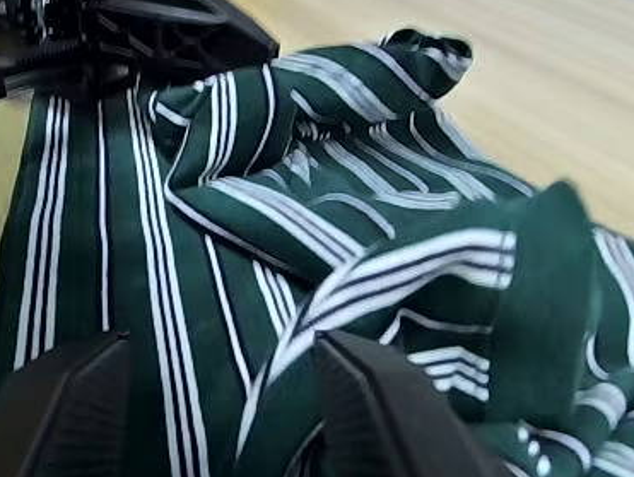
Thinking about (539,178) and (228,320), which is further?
(539,178)

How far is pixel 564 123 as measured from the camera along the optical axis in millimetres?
388

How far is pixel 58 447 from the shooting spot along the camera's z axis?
60mm

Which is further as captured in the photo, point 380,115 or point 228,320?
point 380,115

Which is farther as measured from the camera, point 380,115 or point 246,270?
point 380,115

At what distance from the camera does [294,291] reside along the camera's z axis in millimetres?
168

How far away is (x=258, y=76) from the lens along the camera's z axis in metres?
0.205

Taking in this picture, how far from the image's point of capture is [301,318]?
131 millimetres

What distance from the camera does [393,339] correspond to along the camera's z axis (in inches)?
5.56

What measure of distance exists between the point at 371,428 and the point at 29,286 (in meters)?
0.120

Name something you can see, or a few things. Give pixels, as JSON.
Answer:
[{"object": "shirt", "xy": [361, 245]}]

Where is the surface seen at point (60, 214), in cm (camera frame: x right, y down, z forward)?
(-8.9, -0.9, 17.0)

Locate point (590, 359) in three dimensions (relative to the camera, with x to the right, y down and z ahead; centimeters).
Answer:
(8.1, 3.7, 16.9)

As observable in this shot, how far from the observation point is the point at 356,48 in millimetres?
244

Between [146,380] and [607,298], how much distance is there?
0.158 meters

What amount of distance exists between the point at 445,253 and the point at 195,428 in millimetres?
78

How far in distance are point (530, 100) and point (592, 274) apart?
29.7 cm

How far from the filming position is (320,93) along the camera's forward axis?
232mm
